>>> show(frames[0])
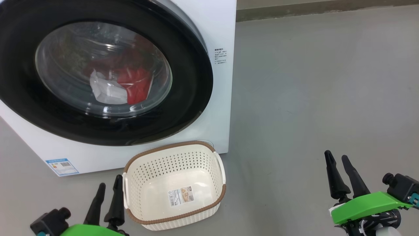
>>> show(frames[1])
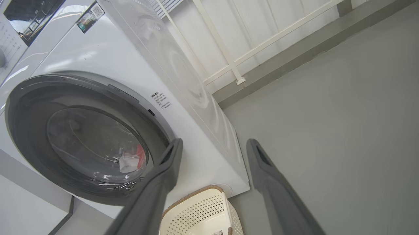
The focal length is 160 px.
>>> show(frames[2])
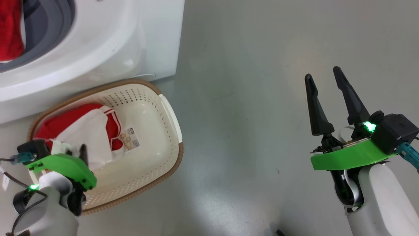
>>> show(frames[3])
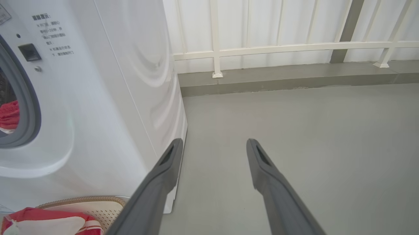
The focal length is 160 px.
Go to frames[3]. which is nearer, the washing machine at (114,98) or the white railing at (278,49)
I'd say the washing machine.

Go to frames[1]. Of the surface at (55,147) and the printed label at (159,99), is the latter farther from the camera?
nope

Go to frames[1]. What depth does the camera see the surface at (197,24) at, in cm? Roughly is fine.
Roughly 105 centimeters.

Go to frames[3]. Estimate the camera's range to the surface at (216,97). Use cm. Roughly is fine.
It's 96 centimeters away.

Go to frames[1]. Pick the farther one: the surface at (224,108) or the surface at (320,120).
I think the surface at (224,108).

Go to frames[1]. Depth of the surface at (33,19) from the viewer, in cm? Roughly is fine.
Estimated at 31 centimeters.

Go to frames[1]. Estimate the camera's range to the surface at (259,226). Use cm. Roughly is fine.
It's 49 centimeters away.

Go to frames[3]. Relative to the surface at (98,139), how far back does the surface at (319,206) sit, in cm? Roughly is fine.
About 16 centimeters.

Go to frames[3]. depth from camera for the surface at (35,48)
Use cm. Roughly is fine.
20 centimeters or so.

